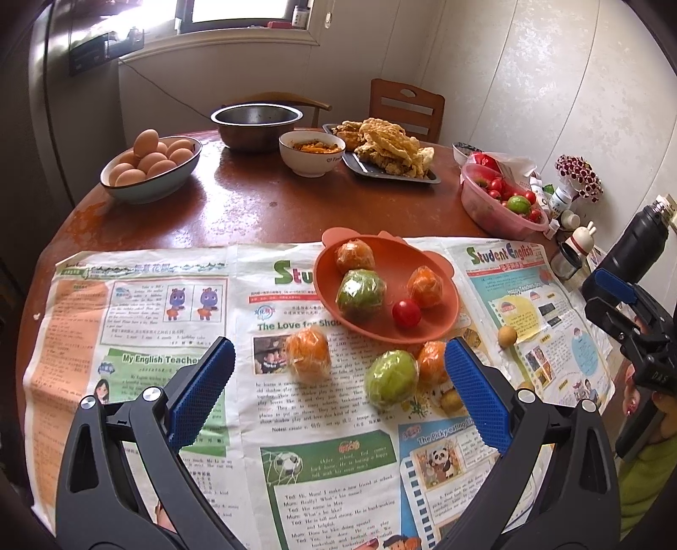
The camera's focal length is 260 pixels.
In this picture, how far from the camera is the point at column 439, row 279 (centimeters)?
26.5 cm
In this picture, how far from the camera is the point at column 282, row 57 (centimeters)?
85.6 cm
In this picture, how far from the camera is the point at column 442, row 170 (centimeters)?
58.3 cm
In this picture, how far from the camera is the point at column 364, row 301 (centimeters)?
22.2 cm
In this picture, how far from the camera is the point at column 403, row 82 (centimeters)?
113.9 cm
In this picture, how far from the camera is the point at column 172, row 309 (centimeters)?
21.6 cm
